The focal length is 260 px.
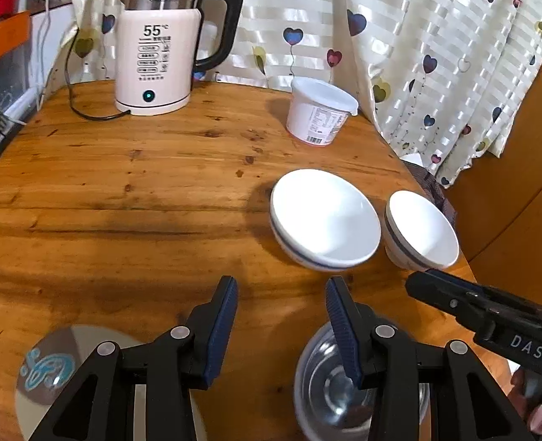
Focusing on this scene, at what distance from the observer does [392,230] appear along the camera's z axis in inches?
10.04

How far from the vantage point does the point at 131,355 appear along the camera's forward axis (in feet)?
0.230

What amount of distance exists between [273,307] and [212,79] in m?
0.504

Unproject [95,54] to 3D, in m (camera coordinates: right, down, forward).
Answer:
(-0.401, -0.369, 0.382)

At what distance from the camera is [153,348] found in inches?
2.79

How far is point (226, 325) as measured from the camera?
3.75 inches

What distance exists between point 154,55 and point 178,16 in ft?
0.232

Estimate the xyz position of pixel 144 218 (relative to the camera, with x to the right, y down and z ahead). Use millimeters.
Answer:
(-134, -2, 248)

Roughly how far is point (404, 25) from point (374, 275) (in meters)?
0.595

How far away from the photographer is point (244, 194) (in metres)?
0.307

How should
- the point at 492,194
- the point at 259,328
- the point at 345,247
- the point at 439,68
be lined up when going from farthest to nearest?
the point at 492,194 → the point at 439,68 → the point at 345,247 → the point at 259,328

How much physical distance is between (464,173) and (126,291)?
115.3 centimetres

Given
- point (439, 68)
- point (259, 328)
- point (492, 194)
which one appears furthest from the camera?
point (492, 194)

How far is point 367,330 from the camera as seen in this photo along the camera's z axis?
7.7 cm

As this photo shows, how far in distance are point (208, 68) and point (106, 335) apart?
1.430 feet

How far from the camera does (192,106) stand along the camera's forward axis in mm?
415

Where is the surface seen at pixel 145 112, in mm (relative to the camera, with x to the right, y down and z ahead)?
(-209, -178, 360)

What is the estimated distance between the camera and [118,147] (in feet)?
0.994

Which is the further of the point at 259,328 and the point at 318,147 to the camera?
the point at 318,147

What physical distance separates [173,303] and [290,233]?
117mm

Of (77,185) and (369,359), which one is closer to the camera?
(369,359)

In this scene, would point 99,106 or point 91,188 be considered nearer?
point 91,188

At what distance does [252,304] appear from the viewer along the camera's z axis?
22.2 centimetres
